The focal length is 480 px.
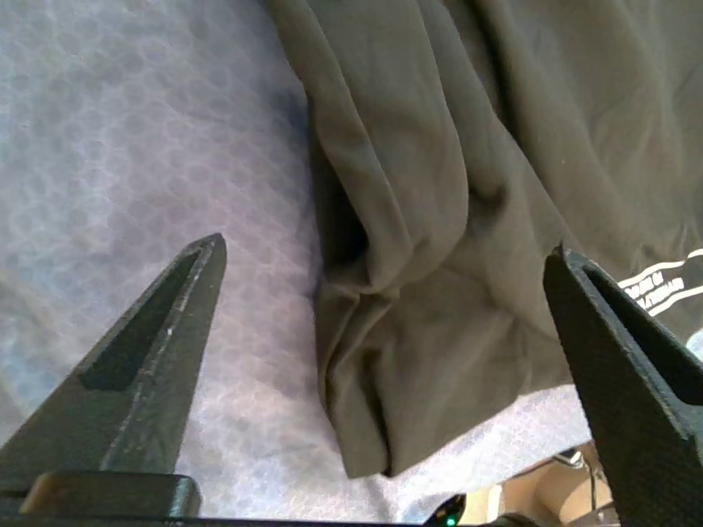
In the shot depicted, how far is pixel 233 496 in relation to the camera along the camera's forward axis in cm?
18.3

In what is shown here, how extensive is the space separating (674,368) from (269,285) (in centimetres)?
12.6

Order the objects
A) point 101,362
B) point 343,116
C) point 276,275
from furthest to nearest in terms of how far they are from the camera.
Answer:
point 276,275
point 343,116
point 101,362

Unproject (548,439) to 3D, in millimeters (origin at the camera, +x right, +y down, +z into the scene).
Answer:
(124, 111, 297)

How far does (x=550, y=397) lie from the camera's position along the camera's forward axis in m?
0.280

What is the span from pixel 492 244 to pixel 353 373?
0.241ft

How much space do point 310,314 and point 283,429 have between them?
4.8cm

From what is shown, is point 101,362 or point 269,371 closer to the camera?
point 101,362

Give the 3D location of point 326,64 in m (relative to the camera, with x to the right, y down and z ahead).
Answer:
(-0.006, -0.050, 0.121)

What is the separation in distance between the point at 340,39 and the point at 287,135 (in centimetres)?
4.7

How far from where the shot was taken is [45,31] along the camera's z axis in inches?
5.53

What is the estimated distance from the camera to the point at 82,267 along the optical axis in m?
0.158

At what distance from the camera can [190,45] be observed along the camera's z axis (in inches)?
5.90

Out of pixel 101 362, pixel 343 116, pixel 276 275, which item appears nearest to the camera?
pixel 101 362

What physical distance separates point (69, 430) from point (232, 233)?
10.3 centimetres

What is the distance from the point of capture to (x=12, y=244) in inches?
6.11

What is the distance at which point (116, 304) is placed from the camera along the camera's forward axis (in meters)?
0.162

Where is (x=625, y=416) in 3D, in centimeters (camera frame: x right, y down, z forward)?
(4.9, 2.8, 8.5)

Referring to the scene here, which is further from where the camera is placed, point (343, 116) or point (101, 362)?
point (343, 116)

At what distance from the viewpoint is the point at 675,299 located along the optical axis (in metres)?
0.290

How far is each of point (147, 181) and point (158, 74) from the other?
0.034 m

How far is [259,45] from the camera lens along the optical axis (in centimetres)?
15.8

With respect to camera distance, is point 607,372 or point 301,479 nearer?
point 607,372
